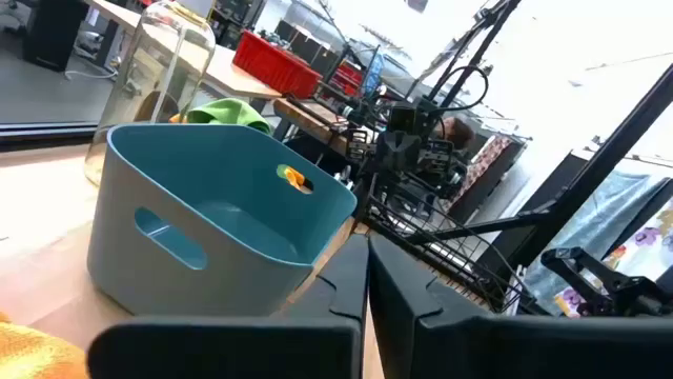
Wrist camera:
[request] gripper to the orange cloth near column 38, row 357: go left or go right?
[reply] left
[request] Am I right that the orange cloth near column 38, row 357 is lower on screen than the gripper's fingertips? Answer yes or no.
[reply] yes
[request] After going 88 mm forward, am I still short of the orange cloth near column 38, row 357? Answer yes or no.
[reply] no
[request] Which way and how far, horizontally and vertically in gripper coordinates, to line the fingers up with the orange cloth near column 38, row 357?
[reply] left: 173 mm, down: 91 mm
